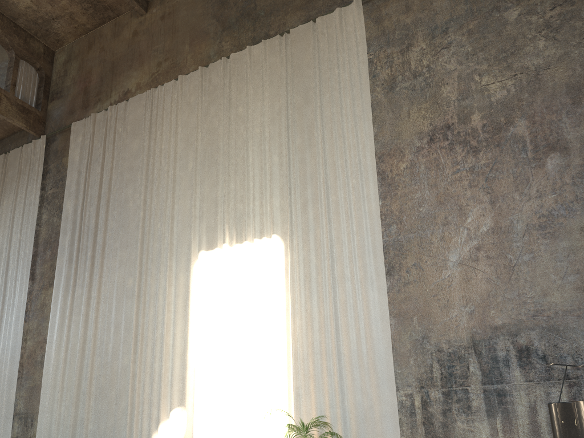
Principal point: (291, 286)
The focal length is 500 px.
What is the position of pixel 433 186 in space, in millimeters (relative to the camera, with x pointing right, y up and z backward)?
(2207, 1557, -7804)

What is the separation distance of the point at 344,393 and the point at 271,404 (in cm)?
128

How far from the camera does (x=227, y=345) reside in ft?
28.6

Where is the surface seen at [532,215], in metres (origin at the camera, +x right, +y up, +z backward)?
(3.36, 0.99, -7.01)

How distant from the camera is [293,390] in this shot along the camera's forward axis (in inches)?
308

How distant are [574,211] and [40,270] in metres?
11.2

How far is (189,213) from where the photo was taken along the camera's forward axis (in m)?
9.92

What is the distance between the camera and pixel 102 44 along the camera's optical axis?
13047 millimetres

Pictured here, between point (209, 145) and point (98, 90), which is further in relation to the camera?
point (98, 90)

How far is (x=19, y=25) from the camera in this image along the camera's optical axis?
13.2m

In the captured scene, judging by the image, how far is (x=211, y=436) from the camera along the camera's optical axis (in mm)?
8415

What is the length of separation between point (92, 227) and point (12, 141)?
17.0ft

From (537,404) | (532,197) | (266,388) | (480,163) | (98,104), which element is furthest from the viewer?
(98,104)

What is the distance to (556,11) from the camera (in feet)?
24.7

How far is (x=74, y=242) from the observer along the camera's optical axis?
1148 cm

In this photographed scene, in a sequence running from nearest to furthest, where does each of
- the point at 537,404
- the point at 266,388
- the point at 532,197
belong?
1. the point at 537,404
2. the point at 532,197
3. the point at 266,388

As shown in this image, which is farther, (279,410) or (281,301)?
(281,301)

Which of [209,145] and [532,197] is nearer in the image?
[532,197]

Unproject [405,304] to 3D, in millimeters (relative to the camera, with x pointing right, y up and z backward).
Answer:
(1718, -264, -7569)

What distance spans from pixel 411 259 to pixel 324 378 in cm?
227

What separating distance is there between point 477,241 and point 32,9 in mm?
12464

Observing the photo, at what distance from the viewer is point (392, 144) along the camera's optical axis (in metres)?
8.32

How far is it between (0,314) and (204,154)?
21.4 ft
